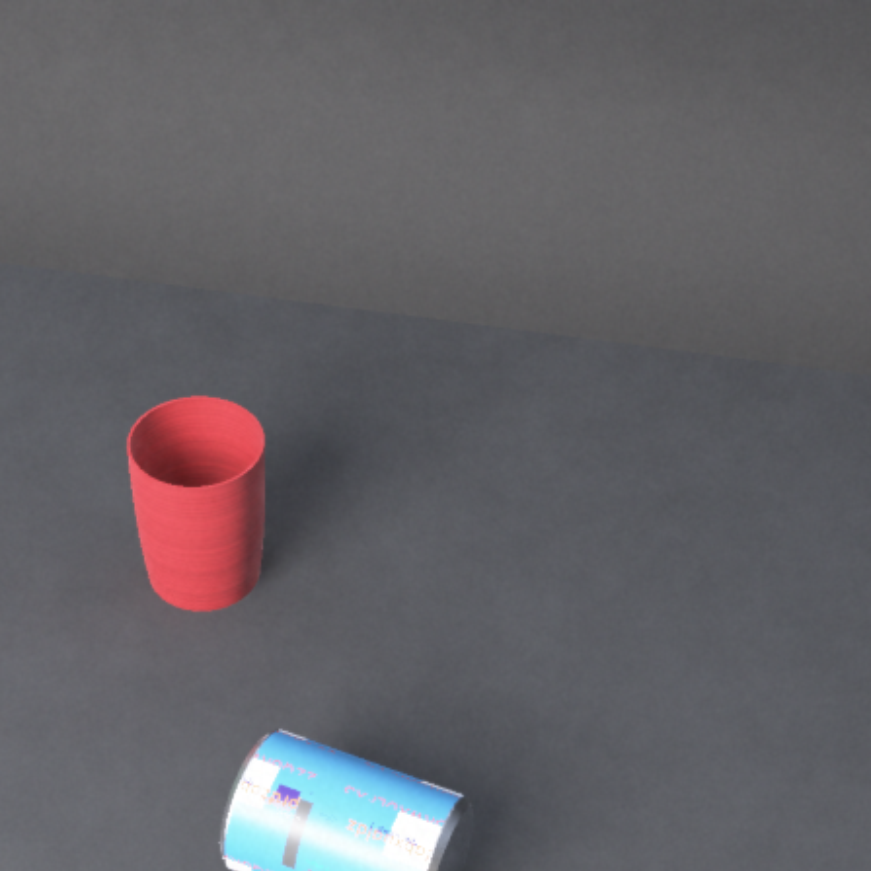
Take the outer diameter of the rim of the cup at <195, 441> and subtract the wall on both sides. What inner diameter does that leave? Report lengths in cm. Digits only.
7
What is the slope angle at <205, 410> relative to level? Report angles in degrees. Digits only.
89
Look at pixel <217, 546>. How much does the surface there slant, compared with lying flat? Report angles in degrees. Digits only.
88
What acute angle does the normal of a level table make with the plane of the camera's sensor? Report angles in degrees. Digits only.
42
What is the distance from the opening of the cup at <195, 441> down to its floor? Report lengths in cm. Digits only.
10
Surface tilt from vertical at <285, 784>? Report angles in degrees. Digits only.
75
